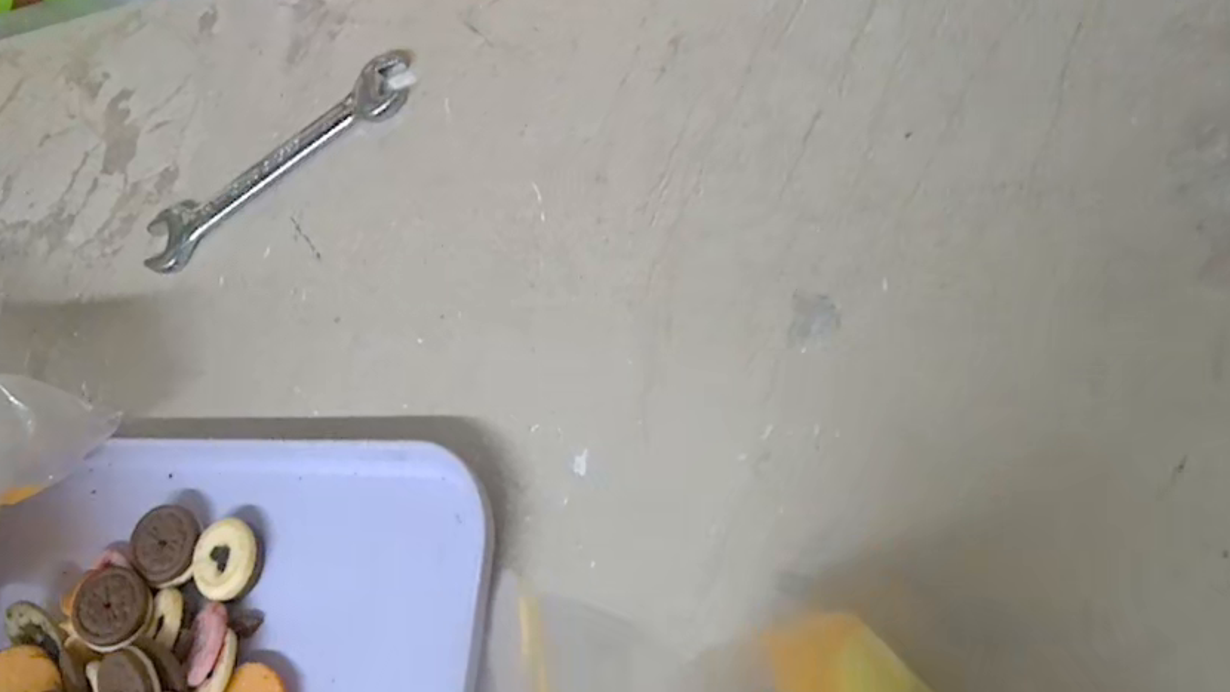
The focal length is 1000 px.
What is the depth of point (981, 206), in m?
0.290
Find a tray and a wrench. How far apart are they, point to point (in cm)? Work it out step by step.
Tray: at (365, 517), depth ≈ 36.7 cm
Wrench: at (375, 98), depth ≈ 41.8 cm
Difference across the image ≈ 16.2 cm
Depth difference = 41.8 - 36.7 = 5.1 cm
Distance = √(difference across the image² + depth difference²) = √(16.2² + 5.1²) = 17.0 cm
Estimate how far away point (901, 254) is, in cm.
29.8
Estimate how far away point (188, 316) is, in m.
0.450
